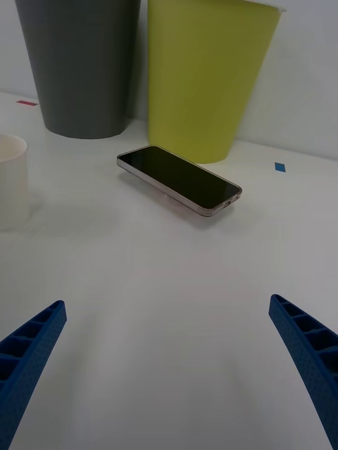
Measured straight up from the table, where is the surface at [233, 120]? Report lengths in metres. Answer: 0.075
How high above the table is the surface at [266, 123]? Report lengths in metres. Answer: 0.046
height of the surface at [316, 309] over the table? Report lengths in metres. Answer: 0.000
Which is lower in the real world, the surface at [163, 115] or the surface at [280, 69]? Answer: surface at [163, 115]
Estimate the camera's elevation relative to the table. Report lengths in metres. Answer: 0.206
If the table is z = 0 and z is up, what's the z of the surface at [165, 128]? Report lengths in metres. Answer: 0.050
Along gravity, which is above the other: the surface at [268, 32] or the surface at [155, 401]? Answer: surface at [268, 32]
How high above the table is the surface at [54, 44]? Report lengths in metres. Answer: 0.147
